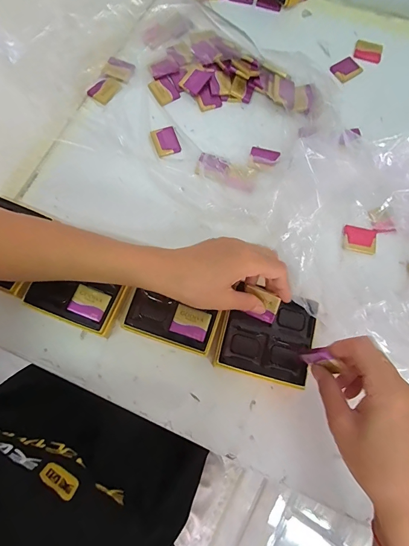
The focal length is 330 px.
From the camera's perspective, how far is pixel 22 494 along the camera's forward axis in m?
0.252

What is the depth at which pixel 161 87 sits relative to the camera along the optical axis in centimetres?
47.6

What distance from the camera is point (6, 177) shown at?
0.442m

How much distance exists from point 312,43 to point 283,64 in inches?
3.08

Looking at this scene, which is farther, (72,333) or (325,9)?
(325,9)

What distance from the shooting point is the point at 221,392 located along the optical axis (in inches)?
14.36

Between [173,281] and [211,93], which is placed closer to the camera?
[173,281]

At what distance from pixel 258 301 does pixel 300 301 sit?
5.1 cm

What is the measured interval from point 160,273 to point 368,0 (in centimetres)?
61.3

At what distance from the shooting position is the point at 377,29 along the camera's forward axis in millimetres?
537

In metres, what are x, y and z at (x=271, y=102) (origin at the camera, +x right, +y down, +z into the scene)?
(0.095, -0.242, 0.477)

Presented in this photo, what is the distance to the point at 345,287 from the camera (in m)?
0.404

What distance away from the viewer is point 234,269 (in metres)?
0.300

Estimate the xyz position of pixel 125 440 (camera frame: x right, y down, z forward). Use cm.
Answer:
(-10.3, 21.9, 43.9)

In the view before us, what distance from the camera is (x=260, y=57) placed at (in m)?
0.459

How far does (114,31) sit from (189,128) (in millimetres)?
140

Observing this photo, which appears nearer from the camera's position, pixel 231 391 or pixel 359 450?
pixel 359 450

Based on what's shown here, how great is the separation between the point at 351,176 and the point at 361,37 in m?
0.271

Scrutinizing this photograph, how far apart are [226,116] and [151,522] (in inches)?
21.34

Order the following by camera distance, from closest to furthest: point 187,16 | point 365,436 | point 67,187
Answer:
point 365,436 < point 67,187 < point 187,16

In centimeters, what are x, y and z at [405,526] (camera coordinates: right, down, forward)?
(13.7, 17.3, 22.9)

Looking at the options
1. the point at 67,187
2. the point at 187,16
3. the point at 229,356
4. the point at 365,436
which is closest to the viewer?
the point at 365,436

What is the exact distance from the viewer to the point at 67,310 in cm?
36.3
